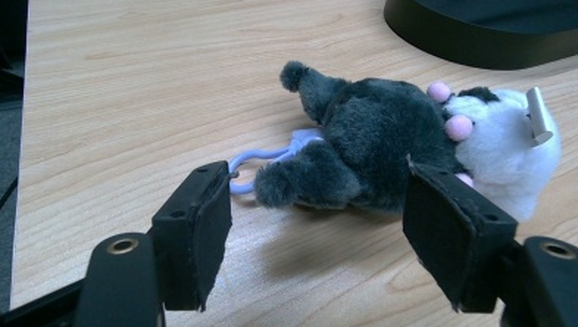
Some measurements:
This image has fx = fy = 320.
Which lies at the greater depth: the point at (433,34) or the plush at (387,148)?
Answer:
The point at (433,34).
Give me the depth of the point at (322,155).
Answer:
0.130 m.
Okay, the point at (24,234) versus the point at (452,227): which one's closer to the camera?
Answer:
The point at (452,227).
From the plush at (387,148), how far is the point at (340,215)?
Answer:
0.045 m.
Between the point at (452,227) and the point at (433,34), what's the distance?
Answer:
0.222 m.
Tell me how far into the scene the point at (450,290) sits, measured from the camera.
Answer:
0.076 m.
Which is farther from the spot the photo was taken from, the point at (408,286) or the point at (340,215)?
Answer:
The point at (340,215).
